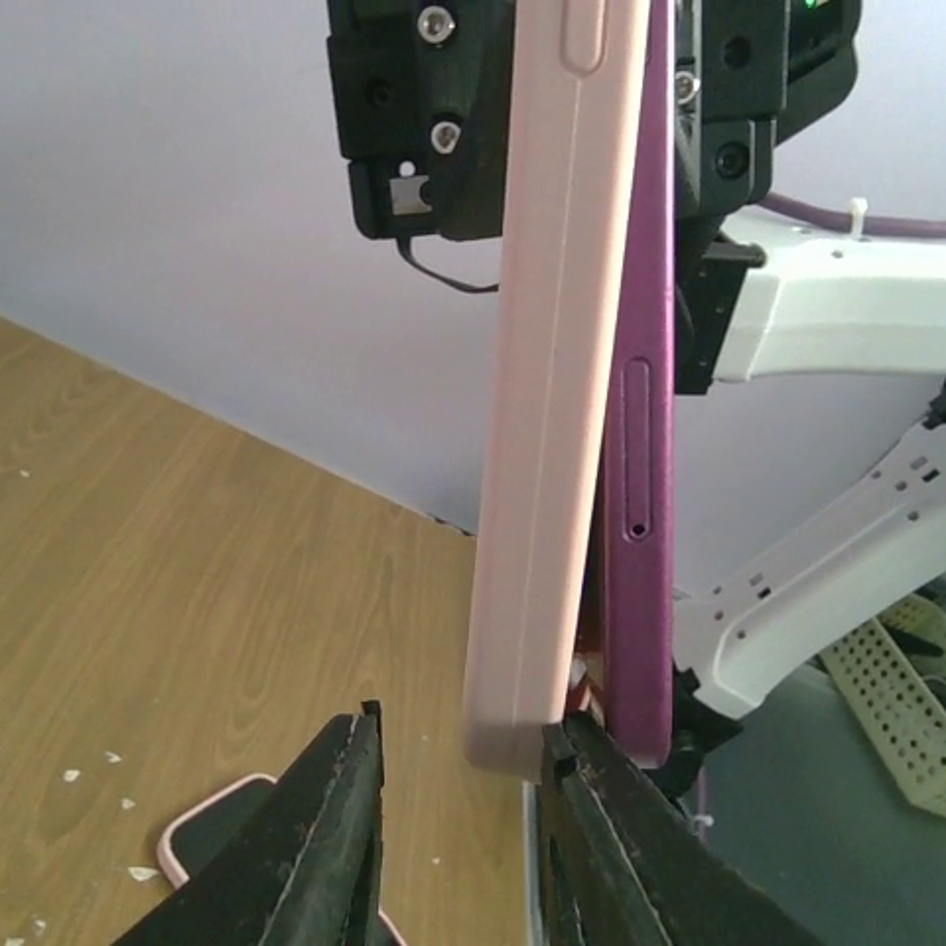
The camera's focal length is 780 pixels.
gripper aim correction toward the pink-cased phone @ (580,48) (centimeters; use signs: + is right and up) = [+1.1, +7.7]
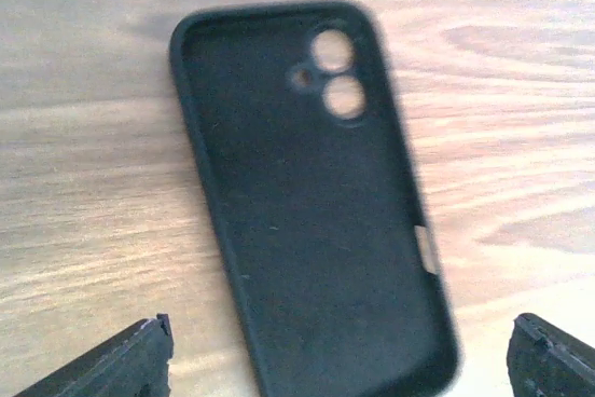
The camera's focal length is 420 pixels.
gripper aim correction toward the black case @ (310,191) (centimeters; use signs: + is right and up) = [-0.9, +0.7]
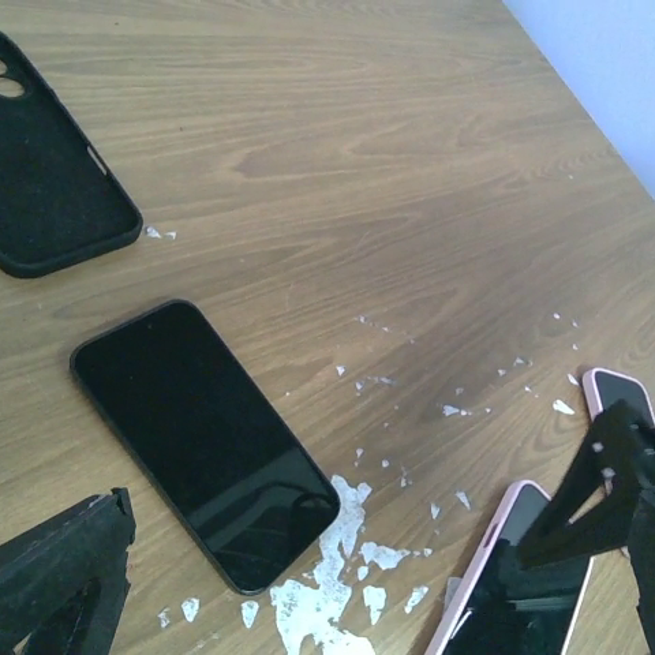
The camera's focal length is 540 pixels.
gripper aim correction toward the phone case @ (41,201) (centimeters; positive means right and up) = [-17.8, +1.4]
